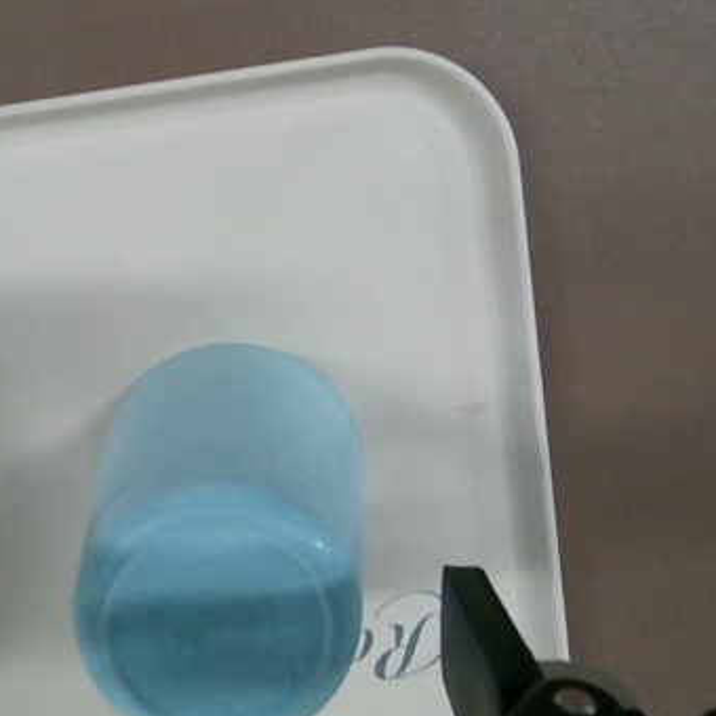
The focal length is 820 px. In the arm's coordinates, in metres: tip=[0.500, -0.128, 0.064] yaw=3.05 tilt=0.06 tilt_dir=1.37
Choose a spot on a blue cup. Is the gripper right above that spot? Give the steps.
Blue cup: pixel (215, 552)
Going straight down, the gripper lands at: (203, 585)
Error right in the picture ≈ 0.005 m
Error up in the picture ≈ 0.015 m
Picture right, in the arm's axes = (cos(yaw), sin(yaw)) = (cos(3.05), sin(3.05)) = (-0.996, 0.091)
Picture up, in the arm's axes = (-sin(yaw), cos(yaw)) = (-0.091, -0.996)
Move = error right × picture right + error up × picture up = 0.005 × (-0.996, 0.091) + 0.015 × (-0.091, -0.996) = (-0.006, -0.014) m
New position = tip + move = (0.500, -0.128) + (-0.006, -0.014) = (0.494, -0.142) m
Distance to move = √((-0.006)² + (-0.014)²) = 0.015 m
Lined up (within 0.02 m)? 0.015 < 0.02, so yes
